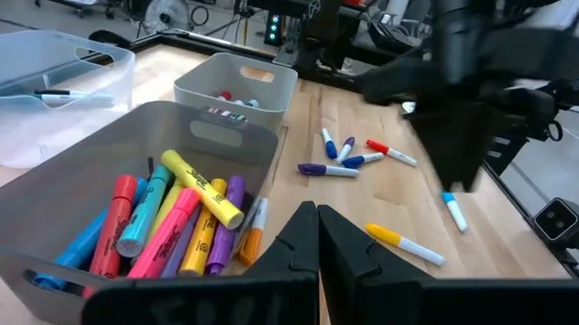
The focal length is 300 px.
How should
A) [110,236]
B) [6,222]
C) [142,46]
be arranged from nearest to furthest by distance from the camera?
[6,222], [110,236], [142,46]

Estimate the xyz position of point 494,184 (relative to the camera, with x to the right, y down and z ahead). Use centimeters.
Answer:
(37.6, 4.0, 53.5)

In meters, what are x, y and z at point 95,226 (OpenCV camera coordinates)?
(-0.160, 0.053, 0.244)

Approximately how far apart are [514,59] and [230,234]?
0.27m

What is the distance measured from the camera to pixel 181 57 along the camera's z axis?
75.4 cm

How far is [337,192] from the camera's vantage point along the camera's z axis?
0.41 metres

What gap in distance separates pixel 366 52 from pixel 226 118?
98.2cm

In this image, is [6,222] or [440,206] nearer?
[6,222]

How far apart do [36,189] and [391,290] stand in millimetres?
247

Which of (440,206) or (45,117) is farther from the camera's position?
(440,206)

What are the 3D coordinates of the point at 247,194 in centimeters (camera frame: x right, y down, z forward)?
(-4.7, 3.6, 33.6)

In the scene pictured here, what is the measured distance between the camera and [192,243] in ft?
0.83

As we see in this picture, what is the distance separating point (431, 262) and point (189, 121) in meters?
0.31

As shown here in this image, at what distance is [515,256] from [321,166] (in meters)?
0.28

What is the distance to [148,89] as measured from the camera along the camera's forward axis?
0.56 m

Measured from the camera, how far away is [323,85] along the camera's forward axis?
79.5 centimetres

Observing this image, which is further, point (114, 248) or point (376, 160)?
point (376, 160)

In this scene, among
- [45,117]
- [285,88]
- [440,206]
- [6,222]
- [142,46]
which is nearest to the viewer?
[6,222]

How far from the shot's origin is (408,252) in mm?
328

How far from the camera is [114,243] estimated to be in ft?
0.75

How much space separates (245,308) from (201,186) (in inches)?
10.39

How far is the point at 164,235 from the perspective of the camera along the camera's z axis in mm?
233

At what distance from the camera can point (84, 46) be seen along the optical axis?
449 mm
